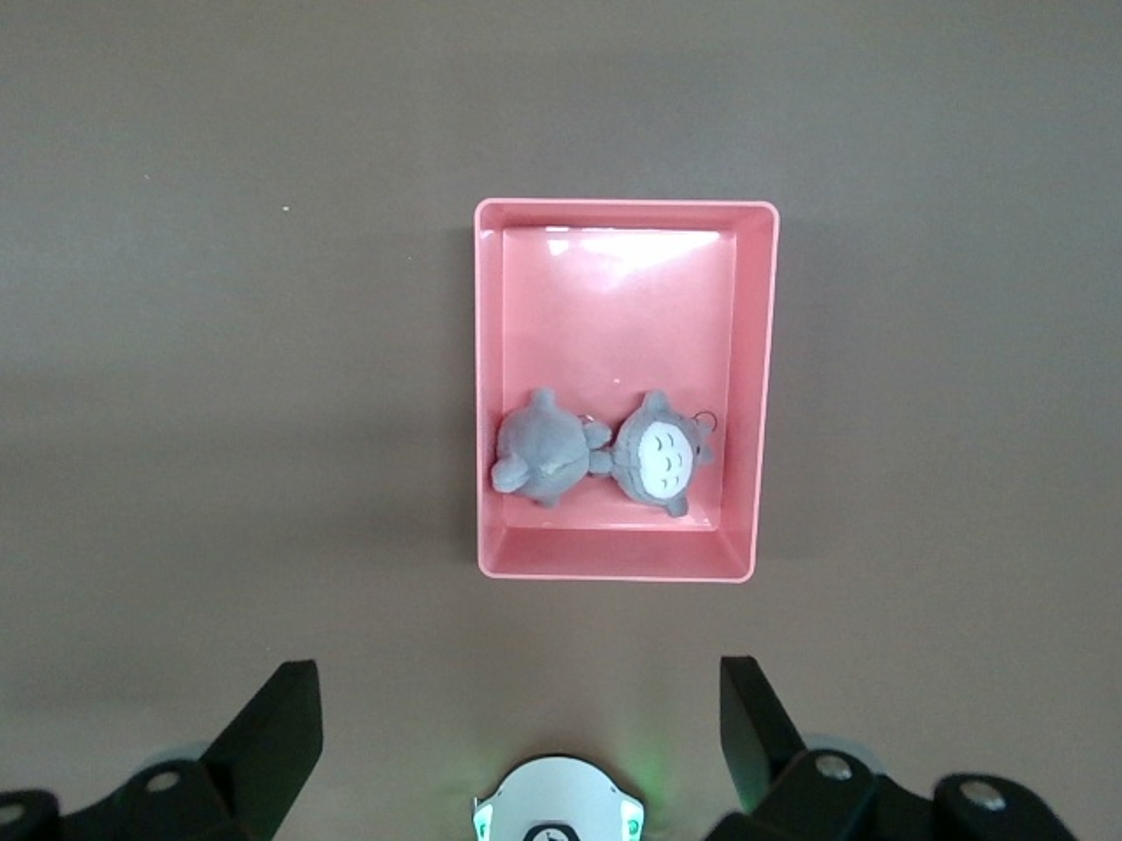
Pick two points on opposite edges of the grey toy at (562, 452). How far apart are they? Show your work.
True span ~ 10.8 cm
Endpoints: (500, 433), (610, 467)
Span in pixels = sqrt((610 - 500)**2 + (467 - 433)**2) = 115 px
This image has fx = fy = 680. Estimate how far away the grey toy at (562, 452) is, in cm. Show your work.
Distance = focal length * true span / span in pixels = 680 * 10.8 / 115 = 63.9 cm
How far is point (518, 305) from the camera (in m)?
0.648
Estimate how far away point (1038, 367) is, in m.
0.642
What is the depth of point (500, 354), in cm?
64.8
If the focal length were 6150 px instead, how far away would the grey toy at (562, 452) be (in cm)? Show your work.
Distance = focal length * true span / span in pixels = 6150 * 10.8 / 115 = 577.6 cm
